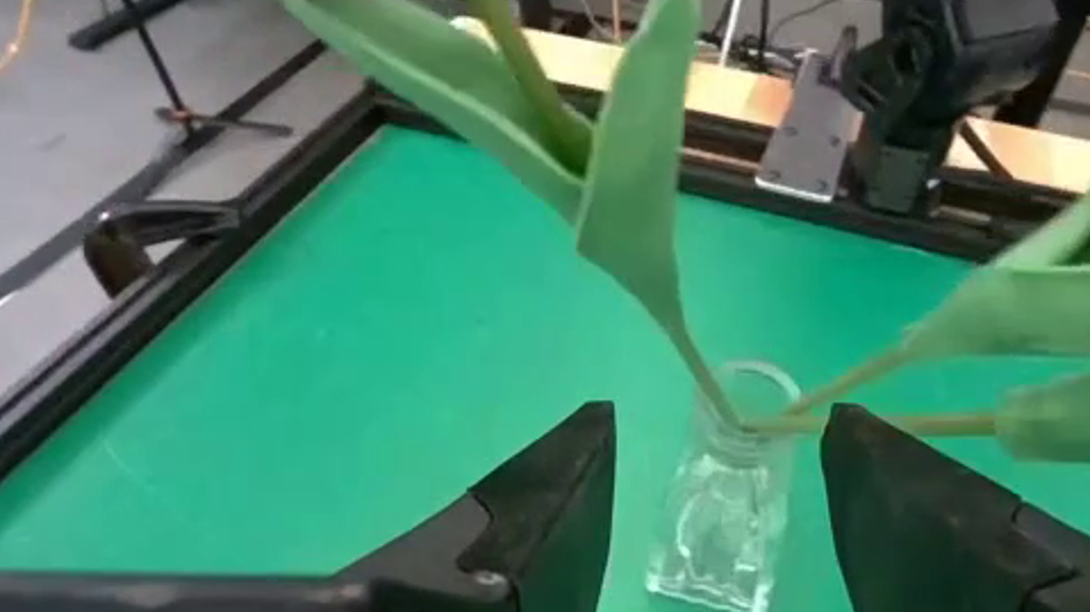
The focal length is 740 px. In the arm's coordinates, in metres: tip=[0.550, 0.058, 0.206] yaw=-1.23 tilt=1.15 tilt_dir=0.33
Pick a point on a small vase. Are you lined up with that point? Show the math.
Small vase: at (722, 519)
Going straight down, the gripper lands: below the picture
Offset right in the picture ≈ 0.020 m
Offset up in the picture ≈ 0.078 m
Picture right, in the arm's axes = (cos(yaw), sin(yaw)) = (cos(-1.23), sin(-1.23)) = (0.334, -0.942)
Picture up, in the arm's axes = (-sin(yaw), cos(yaw)) = (0.942, 0.334)
Move = offset right × picture right + offset up × picture up = 0.020 × (0.334, -0.942) + 0.078 × (0.942, 0.334) = (0.080, 0.007) m
New position = tip + move = (0.550, 0.058) + (0.080, 0.007) = (0.630, 0.065) m
Length of the move = √(0.080² + 0.007²) = 0.080 m
Lined up (within 0.02 m)? 0.080 ≥ 0.02, so no
